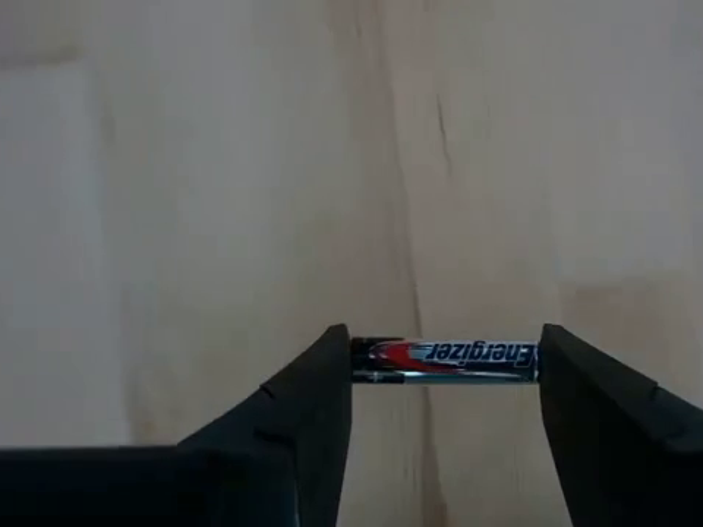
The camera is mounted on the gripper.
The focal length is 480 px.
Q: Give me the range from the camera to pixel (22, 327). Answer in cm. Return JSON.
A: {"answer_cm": 14.9}
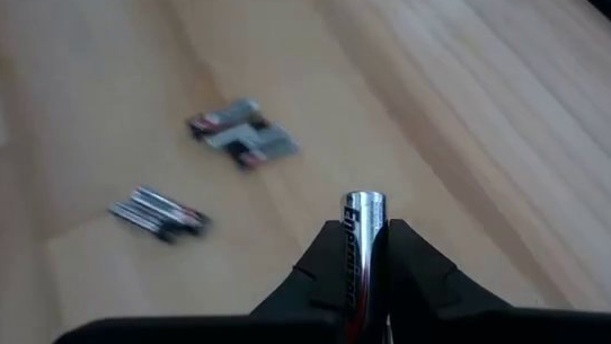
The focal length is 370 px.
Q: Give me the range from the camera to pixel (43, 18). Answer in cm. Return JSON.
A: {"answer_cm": 30.0}
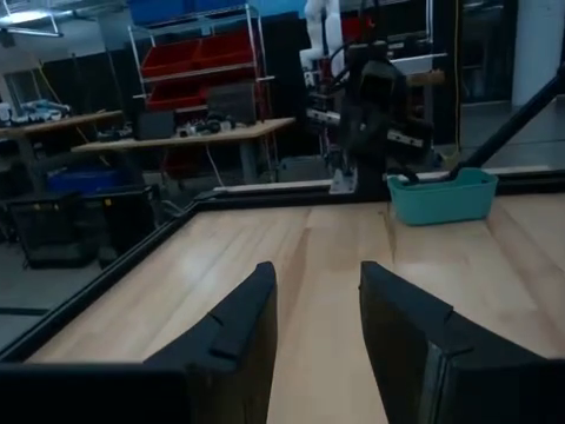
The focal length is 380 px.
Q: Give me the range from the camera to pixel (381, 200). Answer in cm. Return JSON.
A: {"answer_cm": 73.1}
